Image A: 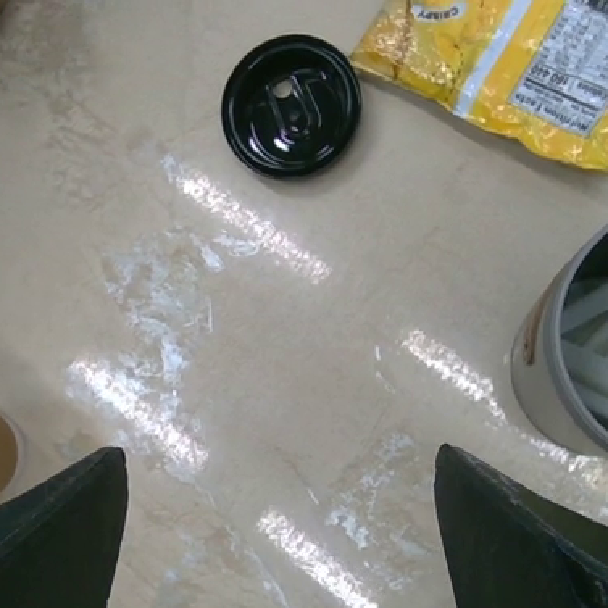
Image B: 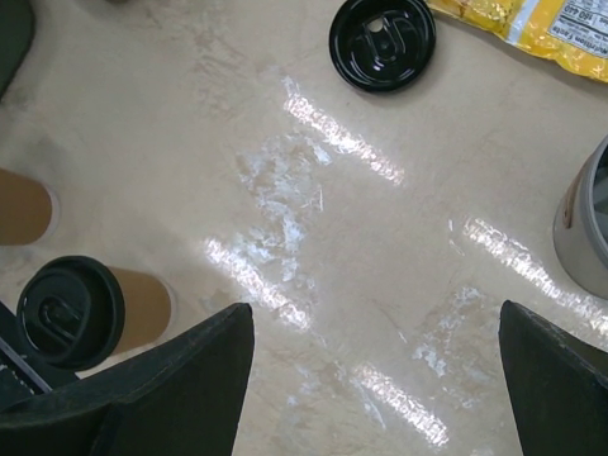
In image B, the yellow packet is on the right.
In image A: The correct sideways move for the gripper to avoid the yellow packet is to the left.
